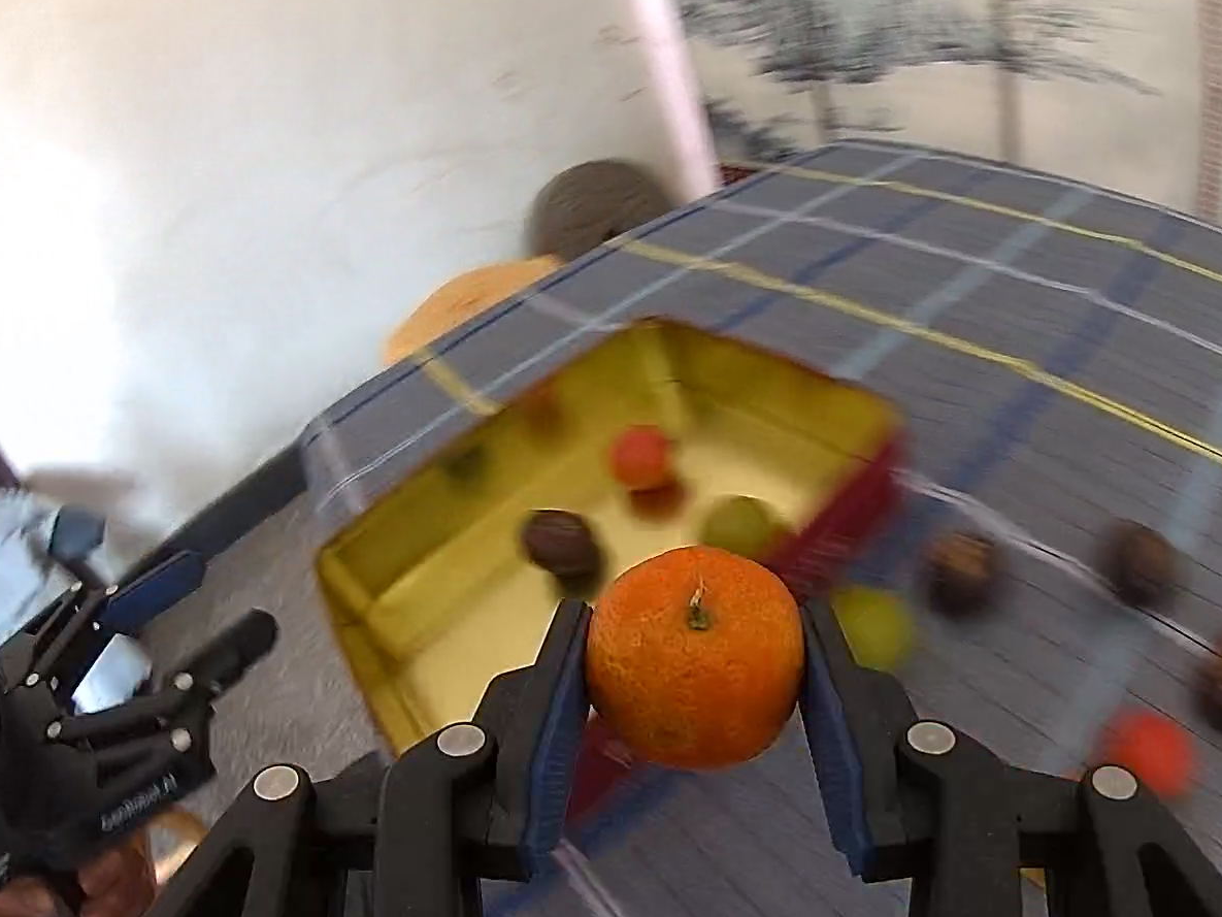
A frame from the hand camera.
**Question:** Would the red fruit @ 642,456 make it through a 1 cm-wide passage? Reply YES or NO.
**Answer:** NO.

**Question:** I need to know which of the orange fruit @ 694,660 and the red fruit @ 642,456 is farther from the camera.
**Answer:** The red fruit is the more distant one.

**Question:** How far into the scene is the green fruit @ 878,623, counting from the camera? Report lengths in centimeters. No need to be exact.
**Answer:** The green fruit @ 878,623 sits about 20 cm away.

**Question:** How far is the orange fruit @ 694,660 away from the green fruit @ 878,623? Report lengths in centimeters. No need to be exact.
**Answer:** Best guess: 12 cm.

